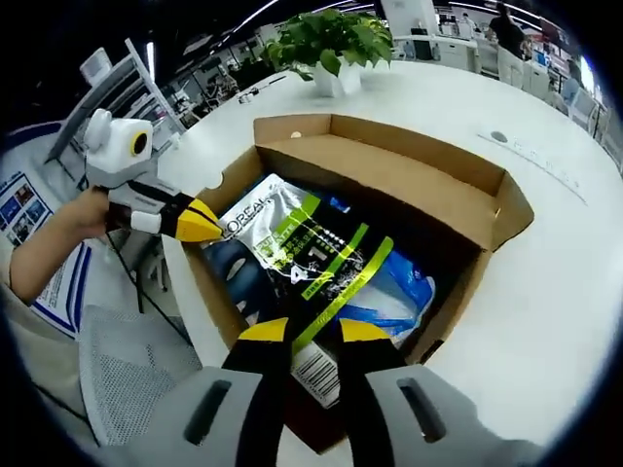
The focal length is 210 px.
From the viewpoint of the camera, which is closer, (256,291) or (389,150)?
(256,291)

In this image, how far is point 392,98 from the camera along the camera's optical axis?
0.414 metres

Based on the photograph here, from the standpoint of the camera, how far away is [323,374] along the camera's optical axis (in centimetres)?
10.6

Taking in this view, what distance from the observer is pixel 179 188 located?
52.3cm

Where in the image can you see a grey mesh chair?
(127, 379)

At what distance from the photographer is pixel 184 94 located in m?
4.138

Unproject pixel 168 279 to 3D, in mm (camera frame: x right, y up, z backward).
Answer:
(-1241, -431, -1420)

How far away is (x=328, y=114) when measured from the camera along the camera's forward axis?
32.1 cm

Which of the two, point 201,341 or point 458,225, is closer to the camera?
point 458,225

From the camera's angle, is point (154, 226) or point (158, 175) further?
point (158, 175)

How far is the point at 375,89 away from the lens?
1.585ft

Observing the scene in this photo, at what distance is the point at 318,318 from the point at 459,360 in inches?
5.52

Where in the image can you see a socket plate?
(499, 136)

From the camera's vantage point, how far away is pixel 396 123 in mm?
342

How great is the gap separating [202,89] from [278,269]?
6617 millimetres

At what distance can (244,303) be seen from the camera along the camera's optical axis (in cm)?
15.3

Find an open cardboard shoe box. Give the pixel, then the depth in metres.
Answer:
(487,209), 0.139 metres

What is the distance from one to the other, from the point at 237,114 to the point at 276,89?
0.236 metres

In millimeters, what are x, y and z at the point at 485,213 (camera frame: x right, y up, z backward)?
(150, 14, -131)

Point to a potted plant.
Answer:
(337, 45)
